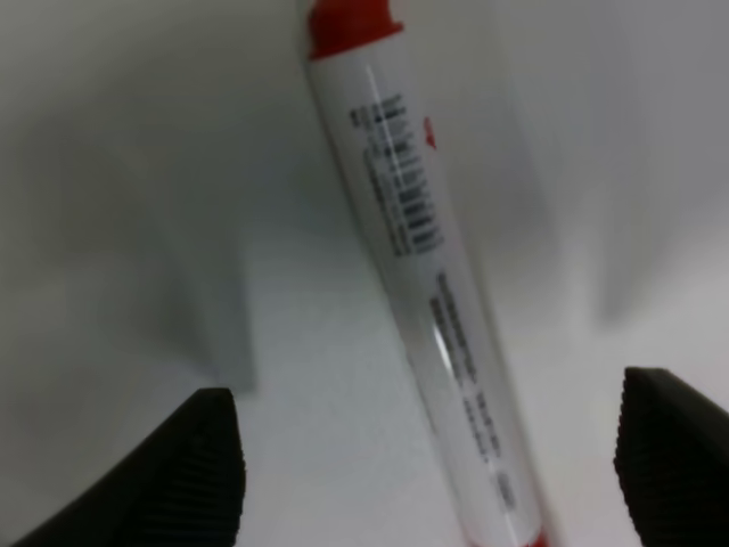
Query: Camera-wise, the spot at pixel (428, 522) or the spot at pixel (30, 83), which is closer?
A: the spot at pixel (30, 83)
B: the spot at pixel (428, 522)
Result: A
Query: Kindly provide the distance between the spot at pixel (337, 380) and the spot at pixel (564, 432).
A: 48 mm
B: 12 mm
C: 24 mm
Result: A
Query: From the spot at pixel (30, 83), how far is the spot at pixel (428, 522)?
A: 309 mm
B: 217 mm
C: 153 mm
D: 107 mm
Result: D
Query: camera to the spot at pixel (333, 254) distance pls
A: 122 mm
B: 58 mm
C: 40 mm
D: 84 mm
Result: A
